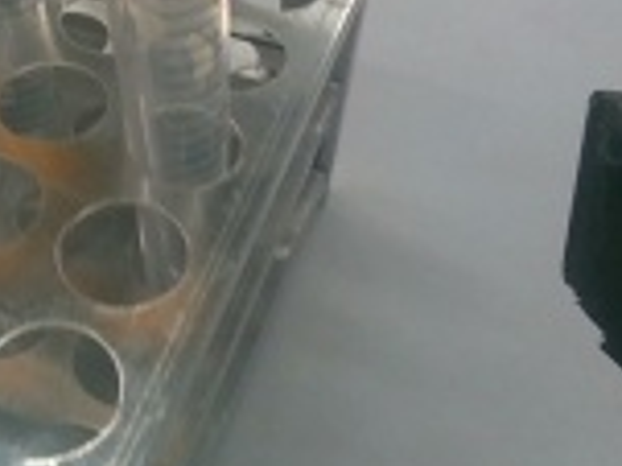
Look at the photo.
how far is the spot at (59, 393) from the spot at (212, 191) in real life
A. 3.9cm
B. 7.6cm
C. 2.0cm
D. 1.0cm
A

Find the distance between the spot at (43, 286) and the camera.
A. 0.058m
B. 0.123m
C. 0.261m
B

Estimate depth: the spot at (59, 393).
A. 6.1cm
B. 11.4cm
B

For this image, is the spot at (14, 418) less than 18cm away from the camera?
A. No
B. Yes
B

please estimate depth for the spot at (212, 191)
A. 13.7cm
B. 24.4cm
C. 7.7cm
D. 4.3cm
A

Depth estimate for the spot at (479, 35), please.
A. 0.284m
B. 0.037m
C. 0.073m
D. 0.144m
A

